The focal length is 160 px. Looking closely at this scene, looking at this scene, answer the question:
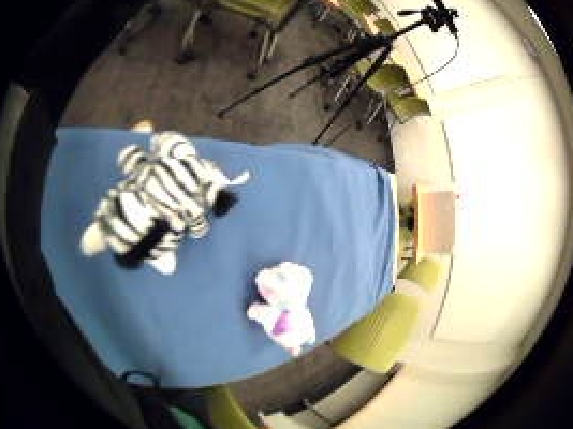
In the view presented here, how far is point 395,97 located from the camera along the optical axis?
1.350m

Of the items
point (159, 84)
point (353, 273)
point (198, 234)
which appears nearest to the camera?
point (198, 234)

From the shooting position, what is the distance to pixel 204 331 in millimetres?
206

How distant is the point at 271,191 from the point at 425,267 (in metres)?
1.608

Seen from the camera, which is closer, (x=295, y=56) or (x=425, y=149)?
(x=295, y=56)

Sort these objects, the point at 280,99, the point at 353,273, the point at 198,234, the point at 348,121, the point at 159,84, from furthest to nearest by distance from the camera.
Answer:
the point at 348,121 > the point at 280,99 > the point at 159,84 > the point at 353,273 > the point at 198,234

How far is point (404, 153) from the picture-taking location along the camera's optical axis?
6.137 ft

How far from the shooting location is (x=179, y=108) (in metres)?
0.701

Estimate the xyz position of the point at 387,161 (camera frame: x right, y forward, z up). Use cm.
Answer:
(136.0, 188.0, 68.5)

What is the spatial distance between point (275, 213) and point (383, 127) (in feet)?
7.961

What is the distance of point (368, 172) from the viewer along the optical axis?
1.343ft

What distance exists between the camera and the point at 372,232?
16.78 inches

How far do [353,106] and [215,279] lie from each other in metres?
2.055

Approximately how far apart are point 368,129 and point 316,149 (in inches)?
71.63

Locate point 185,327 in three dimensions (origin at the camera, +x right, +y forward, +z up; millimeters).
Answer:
(-151, 190, -175)

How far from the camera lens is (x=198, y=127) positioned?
77.7 cm

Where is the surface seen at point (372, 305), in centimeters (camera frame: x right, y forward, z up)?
(28.2, 45.9, -30.8)

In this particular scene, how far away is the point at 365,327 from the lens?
76.3 cm

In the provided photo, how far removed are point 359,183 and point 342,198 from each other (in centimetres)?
8.3

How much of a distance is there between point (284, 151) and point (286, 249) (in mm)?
171

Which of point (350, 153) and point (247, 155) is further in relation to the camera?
point (350, 153)

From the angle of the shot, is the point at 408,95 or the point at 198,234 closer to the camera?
the point at 198,234

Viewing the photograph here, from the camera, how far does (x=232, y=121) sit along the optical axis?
34.73 inches
